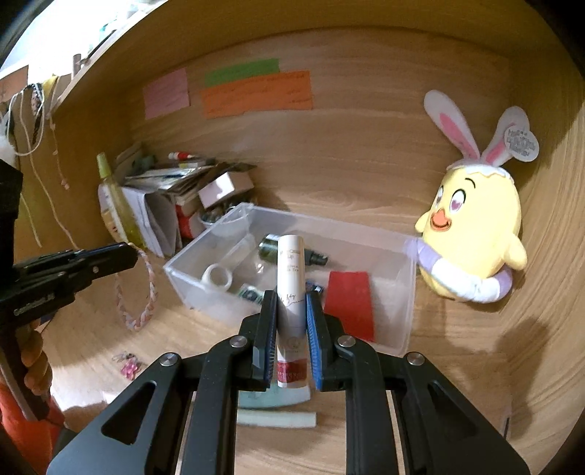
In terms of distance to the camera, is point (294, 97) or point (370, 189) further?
point (370, 189)

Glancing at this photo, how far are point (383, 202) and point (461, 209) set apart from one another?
16.2cm

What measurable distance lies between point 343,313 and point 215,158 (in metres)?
0.363

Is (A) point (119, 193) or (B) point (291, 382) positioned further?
(A) point (119, 193)

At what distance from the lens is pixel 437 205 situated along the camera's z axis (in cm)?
23.9

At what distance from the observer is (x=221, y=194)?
35.5 centimetres

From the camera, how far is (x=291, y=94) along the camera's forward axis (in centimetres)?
29.5

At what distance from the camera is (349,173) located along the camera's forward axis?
0.342 m

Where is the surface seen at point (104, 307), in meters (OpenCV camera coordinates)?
(-0.312, 0.110, 0.278)

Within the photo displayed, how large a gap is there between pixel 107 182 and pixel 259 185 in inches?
11.46

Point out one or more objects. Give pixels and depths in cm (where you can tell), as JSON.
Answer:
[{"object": "clear bin", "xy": [365, 228]}, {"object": "white tube", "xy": [290, 292], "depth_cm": 11.1}]

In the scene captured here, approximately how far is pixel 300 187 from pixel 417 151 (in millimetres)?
207

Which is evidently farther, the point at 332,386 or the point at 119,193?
the point at 119,193

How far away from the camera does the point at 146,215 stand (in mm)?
314

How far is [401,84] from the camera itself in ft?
0.754

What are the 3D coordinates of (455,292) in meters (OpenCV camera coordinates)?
(0.173, 0.051, 0.182)

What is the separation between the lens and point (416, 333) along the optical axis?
0.220m

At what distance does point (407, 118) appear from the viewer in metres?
0.258
